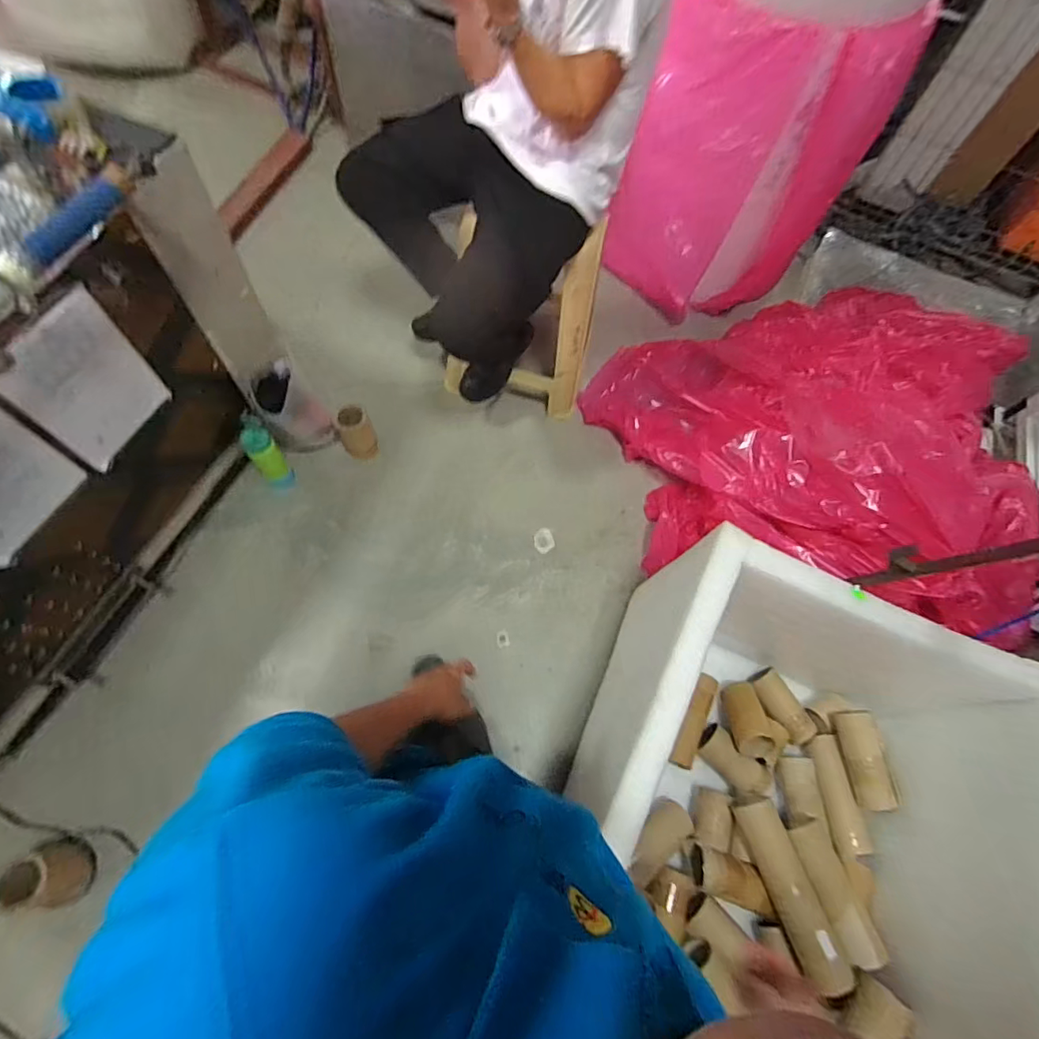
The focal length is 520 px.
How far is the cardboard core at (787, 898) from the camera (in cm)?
101.5
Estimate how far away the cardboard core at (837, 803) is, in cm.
116.7
